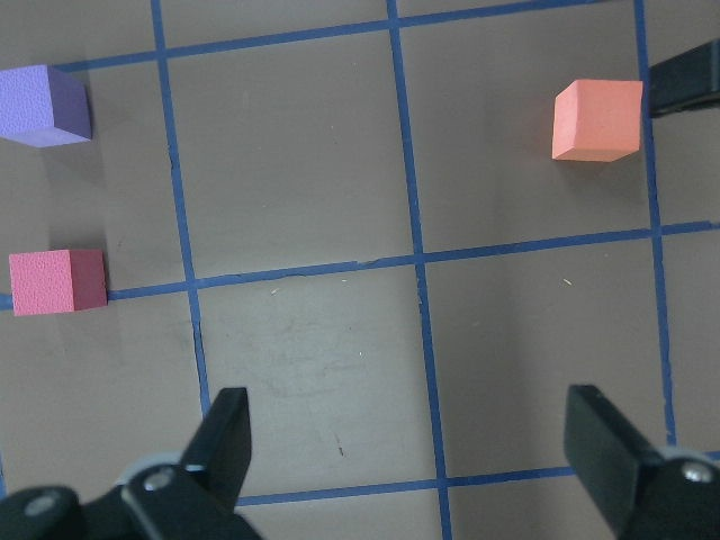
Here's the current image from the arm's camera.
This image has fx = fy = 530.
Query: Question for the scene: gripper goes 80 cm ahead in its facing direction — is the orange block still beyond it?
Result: no
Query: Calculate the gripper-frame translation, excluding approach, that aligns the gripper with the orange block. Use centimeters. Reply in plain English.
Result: 18.3 cm right and 9.7 cm up in the tool frame.
